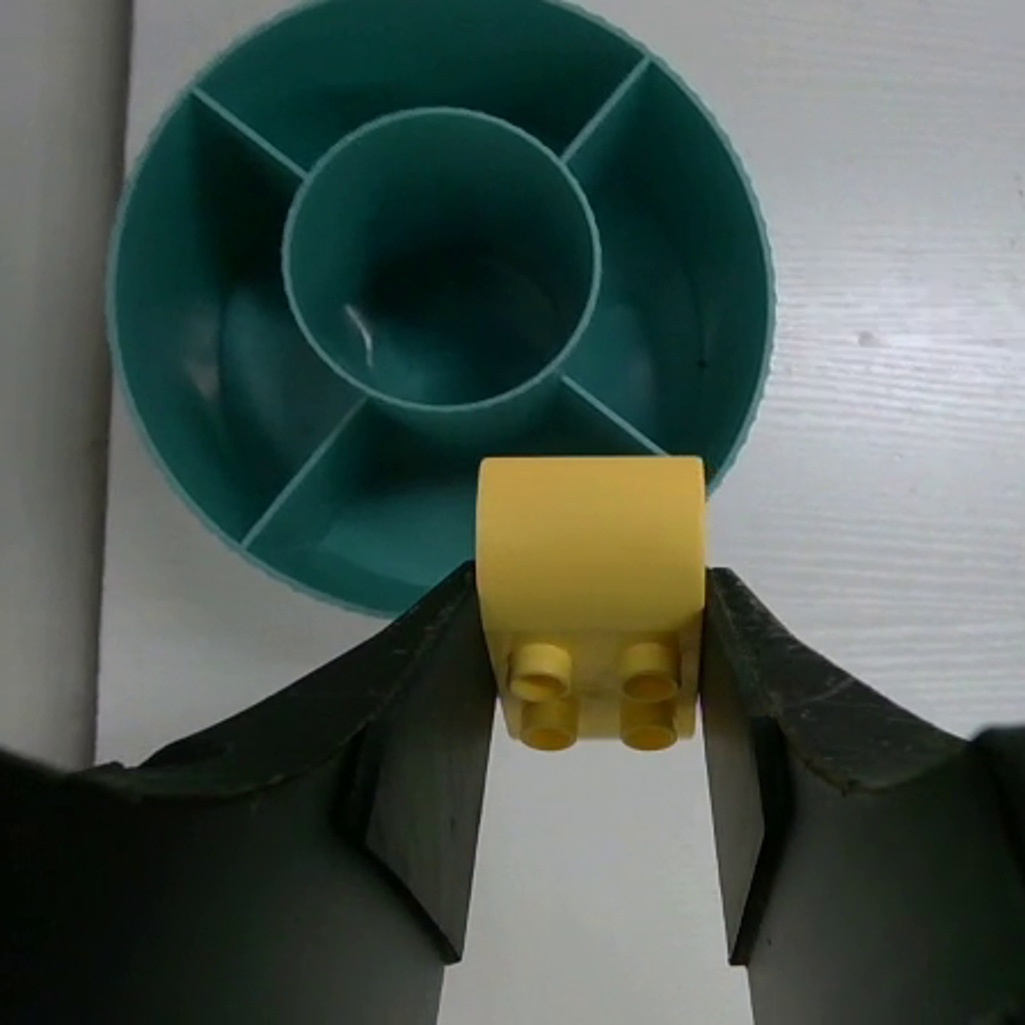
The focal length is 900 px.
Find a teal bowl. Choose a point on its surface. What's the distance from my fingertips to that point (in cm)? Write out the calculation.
Where the fingertips would meet: at (593, 586), depth ≈ 14.9 cm
Teal bowl: at (435, 234), depth ≈ 24.7 cm
Forward = object depth - fingertip depth = 24.7 - 14.9 = 9.8 cm
Right of the fingertips ≈ -4.8 cm
Down from the fingertips ≈ -8.7 cm
Straight-line distance = √(forward² + right² + down²) = √(9.8² + (-4.8)² + (-8.7)²) = 14.0 cm
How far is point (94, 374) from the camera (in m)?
0.28
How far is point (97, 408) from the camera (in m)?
0.28
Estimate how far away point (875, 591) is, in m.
0.31
